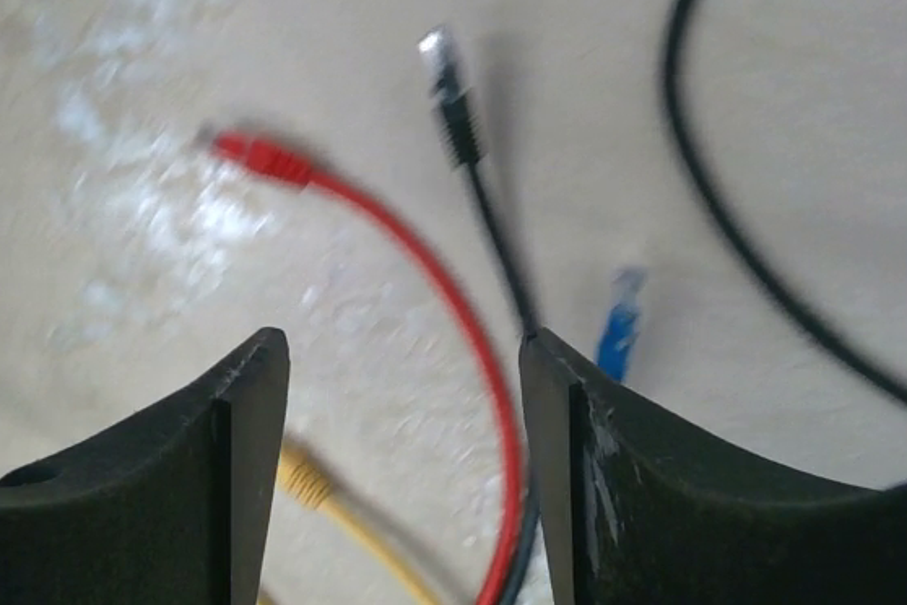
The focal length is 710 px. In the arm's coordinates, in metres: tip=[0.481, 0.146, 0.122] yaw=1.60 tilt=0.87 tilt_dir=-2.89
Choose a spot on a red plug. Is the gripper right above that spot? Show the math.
Red plug: at (257, 152)
Spot straight below the gripper: (478, 350)
Error right in the picture ≈ -0.075 m
Error up in the picture ≈ 0.070 m
Picture right, in the arm's axes = (cos(yaw), sin(yaw)) = (cos(1.60), sin(1.60)) = (-0.029, 1.000)
Picture up, in the arm's axes = (-sin(yaw), cos(yaw)) = (-1.000, -0.029)
Move = error right × picture right + error up × picture up = -0.075 × (-0.029, 1.000) + 0.070 × (-1.000, -0.029) = (-0.068, -0.077) m
New position = tip + move = (0.481, 0.146) + (-0.068, -0.077) = (0.413, 0.069) m
Distance to move = √((-0.068)² + (-0.077)²) = 0.103 m
Lined up (within 0.02 m)? 0.103 ≥ 0.02, so no
